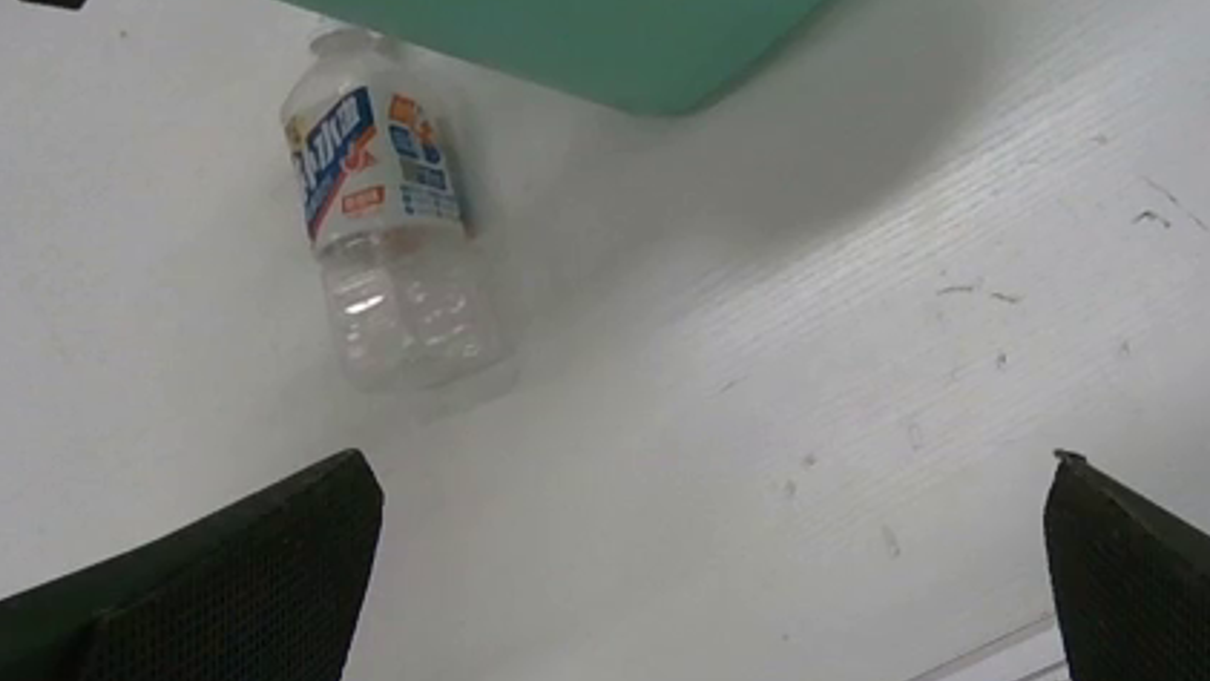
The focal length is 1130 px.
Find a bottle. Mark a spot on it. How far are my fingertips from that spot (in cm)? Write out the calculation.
Where the fingertips would meet: pixel (706, 476), depth ≈ 14.9 cm
Bottle: pixel (366, 133), depth ≈ 53.7 cm
Ahead = object depth - fingertip depth = 53.7 - 14.9 = 38.8 cm
Right of the fingertips ≈ -17.9 cm
Down from the fingertips ≈ -12.0 cm
Total distance = √(ahead² + right² + down²) = √(38.8² + (-17.9)² + (-12.0)²) = 44.4 cm
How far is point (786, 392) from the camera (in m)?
0.523
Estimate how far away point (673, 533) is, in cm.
54.2
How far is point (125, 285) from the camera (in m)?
0.671
